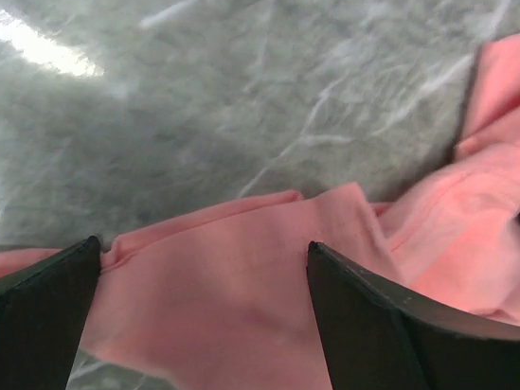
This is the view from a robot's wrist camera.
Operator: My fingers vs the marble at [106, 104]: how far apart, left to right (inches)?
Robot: It comes to 1.4 inches to the left.
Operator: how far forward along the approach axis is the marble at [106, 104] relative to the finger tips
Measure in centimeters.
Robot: That'd be 3.7 centimeters.
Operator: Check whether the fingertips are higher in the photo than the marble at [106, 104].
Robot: No.
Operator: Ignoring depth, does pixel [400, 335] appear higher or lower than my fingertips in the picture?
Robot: Pixel [400, 335] is lower in the picture.
